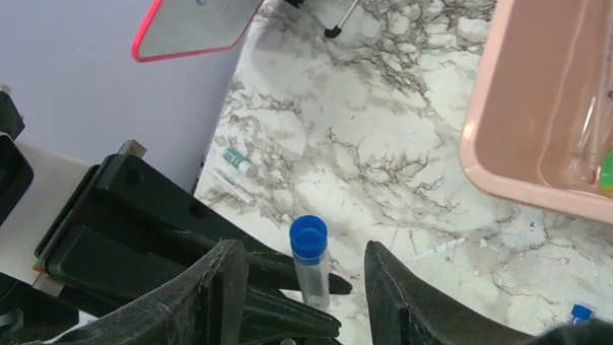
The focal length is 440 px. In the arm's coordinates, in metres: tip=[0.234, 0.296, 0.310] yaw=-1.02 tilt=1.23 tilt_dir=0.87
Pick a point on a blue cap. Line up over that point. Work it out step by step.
Blue cap: at (309, 231)
Going straight down, the gripper lands at: (555, 276)
Gap right in the picture ≈ 0.000 m
Gap up in the picture ≈ 0.006 m
Picture right, in the arm's axes = (cos(yaw), sin(yaw)) = (cos(-1.02), sin(-1.02)) = (0.523, -0.852)
Picture up, in the arm's axes = (-sin(yaw), cos(yaw)) = (0.852, 0.523)
Move = gap right × picture right + gap up × picture up = 0.000 × (0.523, -0.852) + 0.006 × (0.852, 0.523) = (0.005, 0.003) m
Target = tip + move = (0.234, 0.296) + (0.005, 0.003) = (0.239, 0.299) m
Length of the move = √(0.005² + 0.003²) = 0.006 m
Already lined up (within 0.02 m)? 0.006 < 0.02, so yes
